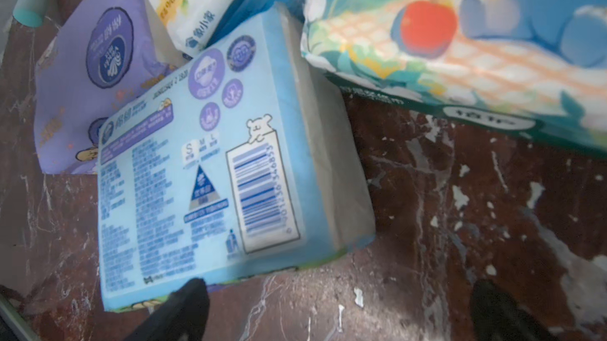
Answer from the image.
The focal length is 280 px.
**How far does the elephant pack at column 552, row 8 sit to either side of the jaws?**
Right 5.2 cm

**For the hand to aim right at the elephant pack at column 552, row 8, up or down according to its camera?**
Up

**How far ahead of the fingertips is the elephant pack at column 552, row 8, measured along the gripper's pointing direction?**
1.2 cm

